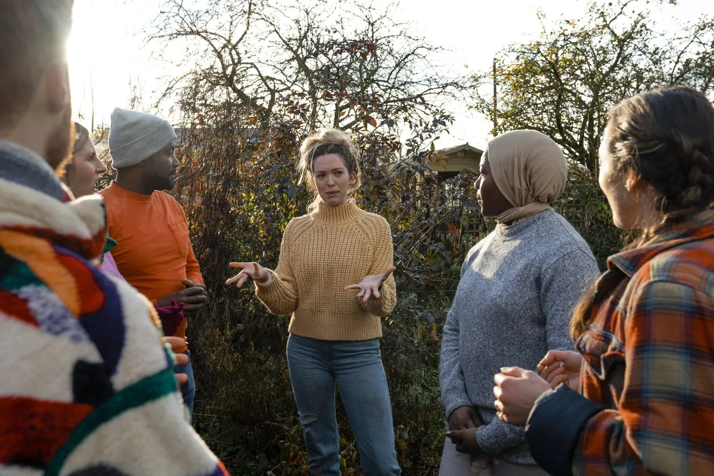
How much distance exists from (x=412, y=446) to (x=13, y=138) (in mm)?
3744

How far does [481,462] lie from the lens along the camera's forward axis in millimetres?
2227

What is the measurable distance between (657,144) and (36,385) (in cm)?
126

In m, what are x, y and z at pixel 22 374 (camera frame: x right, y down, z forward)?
(-0.44, 0.18, 0.82)

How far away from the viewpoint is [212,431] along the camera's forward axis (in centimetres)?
449

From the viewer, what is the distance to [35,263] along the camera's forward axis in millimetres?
844

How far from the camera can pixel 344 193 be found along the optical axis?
3.41 m

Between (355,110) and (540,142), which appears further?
(355,110)

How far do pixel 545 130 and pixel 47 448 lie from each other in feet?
44.3

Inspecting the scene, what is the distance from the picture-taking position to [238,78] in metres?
7.28

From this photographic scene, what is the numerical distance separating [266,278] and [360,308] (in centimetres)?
52

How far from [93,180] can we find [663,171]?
2.50m

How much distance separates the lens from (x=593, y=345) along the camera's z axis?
1.37 meters

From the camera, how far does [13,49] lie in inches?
35.1

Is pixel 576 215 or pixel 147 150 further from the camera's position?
pixel 576 215

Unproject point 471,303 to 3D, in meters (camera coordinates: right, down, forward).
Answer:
(0.44, 0.25, 2.34)

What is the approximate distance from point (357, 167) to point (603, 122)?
10.6m

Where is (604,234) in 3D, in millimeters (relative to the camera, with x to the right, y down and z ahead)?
(3766, -56, 9352)

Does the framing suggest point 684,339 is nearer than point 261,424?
Yes

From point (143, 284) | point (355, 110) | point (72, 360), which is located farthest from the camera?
point (355, 110)

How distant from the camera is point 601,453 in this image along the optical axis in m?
1.26

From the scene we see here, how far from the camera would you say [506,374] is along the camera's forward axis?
5.62ft

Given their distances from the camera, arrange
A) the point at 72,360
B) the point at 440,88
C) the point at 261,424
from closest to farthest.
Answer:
the point at 72,360
the point at 261,424
the point at 440,88
